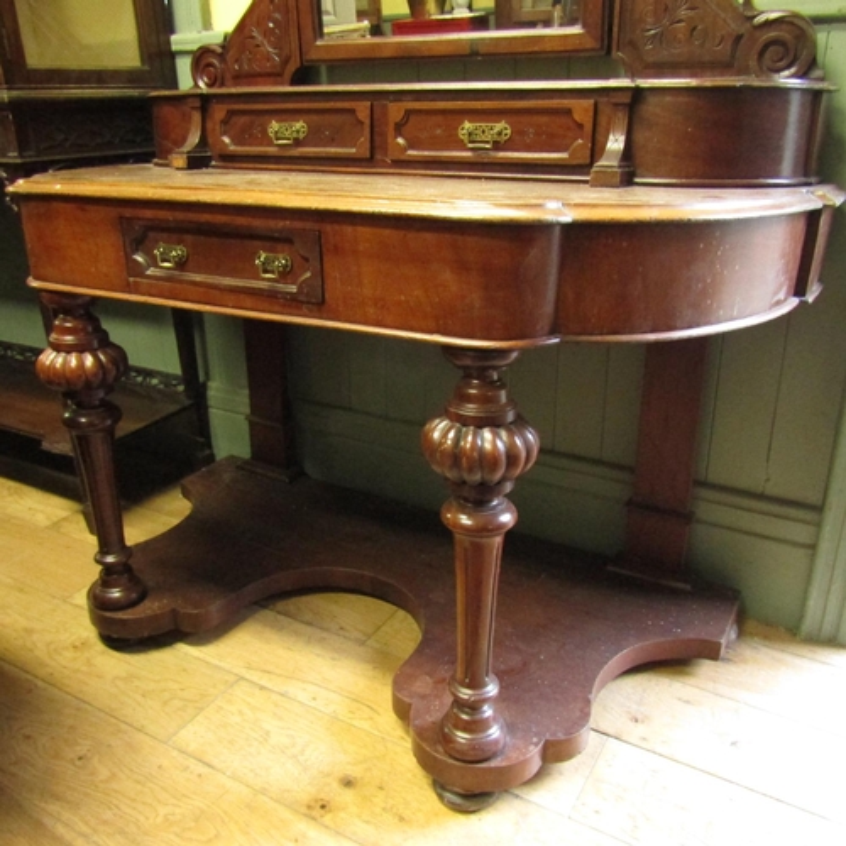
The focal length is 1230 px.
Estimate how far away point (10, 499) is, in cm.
258.4
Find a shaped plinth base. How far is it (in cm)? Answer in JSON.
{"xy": [415, 576], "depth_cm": 209.6}
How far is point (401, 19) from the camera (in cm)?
194.0
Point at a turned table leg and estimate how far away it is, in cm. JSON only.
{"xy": [477, 535], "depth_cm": 155.9}
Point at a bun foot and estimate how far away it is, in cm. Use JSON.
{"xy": [464, 799], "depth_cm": 170.1}
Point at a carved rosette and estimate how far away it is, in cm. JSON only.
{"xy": [779, 46], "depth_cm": 169.1}
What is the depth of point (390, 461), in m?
2.412
